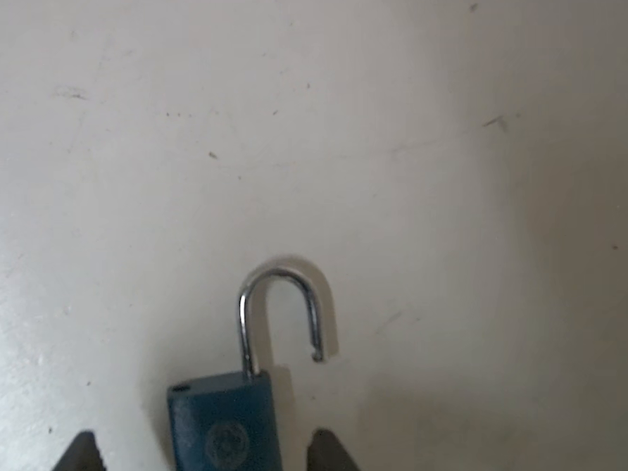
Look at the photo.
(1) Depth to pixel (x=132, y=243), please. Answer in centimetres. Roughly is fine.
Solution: 11 centimetres or so.
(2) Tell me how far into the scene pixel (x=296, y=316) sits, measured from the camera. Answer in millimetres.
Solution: Roughly 123 millimetres from the viewpoint.
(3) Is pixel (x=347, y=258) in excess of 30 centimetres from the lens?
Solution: No.
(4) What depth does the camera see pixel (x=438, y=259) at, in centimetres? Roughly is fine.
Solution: I'd estimate 13 centimetres.
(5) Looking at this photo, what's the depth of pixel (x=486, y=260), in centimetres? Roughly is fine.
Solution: The camera is 13 centimetres from pixel (x=486, y=260).
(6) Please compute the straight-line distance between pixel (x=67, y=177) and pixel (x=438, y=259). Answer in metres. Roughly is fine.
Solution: Roughly 0.10 metres in a straight line.
